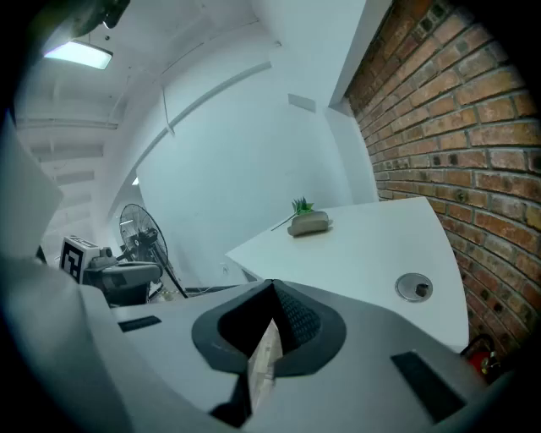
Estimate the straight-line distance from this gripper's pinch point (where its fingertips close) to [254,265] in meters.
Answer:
0.34

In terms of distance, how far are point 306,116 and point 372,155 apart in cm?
58.4

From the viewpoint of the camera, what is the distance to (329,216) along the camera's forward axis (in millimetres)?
610

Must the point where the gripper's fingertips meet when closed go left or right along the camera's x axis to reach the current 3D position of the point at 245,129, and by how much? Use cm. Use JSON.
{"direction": "left", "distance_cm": 22.1}

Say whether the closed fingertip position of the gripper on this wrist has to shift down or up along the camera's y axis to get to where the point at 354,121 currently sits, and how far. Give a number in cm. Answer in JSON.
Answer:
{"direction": "up", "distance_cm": 69.6}

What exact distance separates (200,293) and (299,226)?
2053 millimetres

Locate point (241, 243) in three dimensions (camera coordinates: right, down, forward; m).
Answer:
(-0.305, 0.267, 1.235)

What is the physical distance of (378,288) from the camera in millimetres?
171

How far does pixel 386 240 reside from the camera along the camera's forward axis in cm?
27.1

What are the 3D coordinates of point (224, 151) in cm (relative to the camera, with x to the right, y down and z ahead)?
(-43.1, -58.4, 104.5)

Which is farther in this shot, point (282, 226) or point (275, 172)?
point (275, 172)

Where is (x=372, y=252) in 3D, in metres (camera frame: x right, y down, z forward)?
(0.247, 0.089, 0.261)

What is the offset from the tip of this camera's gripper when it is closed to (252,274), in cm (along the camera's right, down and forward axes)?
(-5.8, 14.0, 29.3)

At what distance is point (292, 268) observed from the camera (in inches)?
13.41

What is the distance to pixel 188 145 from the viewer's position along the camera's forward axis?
1095 mm

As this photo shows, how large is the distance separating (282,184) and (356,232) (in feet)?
2.43

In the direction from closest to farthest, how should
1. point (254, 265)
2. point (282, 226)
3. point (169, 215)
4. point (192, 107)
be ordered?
point (254, 265) → point (282, 226) → point (192, 107) → point (169, 215)

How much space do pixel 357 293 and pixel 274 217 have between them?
92.8cm

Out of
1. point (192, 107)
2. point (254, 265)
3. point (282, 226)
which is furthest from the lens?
point (192, 107)

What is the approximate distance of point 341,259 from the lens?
294mm

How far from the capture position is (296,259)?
37.5 centimetres

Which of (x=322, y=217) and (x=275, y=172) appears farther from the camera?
(x=275, y=172)

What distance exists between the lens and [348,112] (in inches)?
25.51

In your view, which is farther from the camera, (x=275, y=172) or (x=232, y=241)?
(x=232, y=241)

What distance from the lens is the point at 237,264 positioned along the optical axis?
0.50m

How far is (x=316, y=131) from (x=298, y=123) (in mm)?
154

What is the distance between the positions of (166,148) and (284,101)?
4.562 feet
